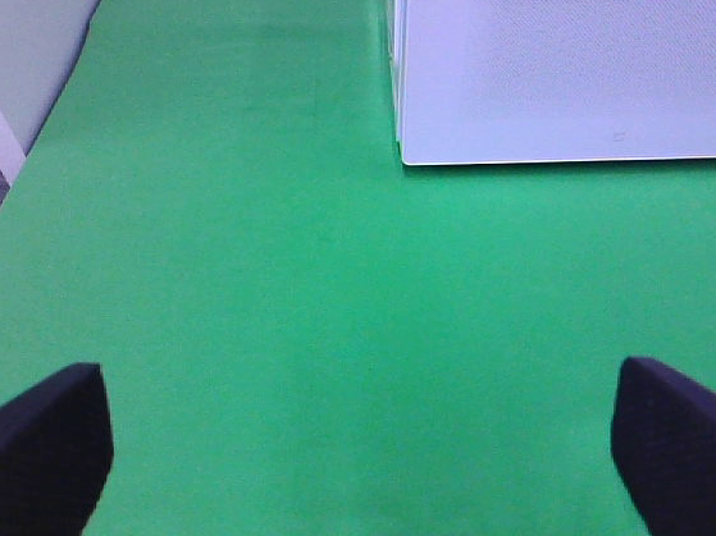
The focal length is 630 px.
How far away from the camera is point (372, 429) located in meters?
0.38

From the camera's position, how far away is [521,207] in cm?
49.0

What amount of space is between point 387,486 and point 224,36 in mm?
526

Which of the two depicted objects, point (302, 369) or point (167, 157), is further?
point (167, 157)

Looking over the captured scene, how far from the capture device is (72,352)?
42.7cm

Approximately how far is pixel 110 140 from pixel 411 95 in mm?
288

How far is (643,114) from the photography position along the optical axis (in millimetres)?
483

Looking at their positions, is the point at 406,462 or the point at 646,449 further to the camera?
the point at 406,462

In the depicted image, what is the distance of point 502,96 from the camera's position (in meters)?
0.47

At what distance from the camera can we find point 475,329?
16.54 inches

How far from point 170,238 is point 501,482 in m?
0.30

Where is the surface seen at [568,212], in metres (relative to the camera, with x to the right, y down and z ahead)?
(0.161, -0.042, 0.484)

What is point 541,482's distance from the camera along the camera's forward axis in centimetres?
35.3

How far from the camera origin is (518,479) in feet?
1.17

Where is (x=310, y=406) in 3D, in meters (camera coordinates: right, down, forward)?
(-0.029, 0.084, 0.391)

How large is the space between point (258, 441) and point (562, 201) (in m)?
0.29

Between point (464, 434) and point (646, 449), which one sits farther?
point (464, 434)

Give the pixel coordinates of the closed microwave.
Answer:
[573, 67]
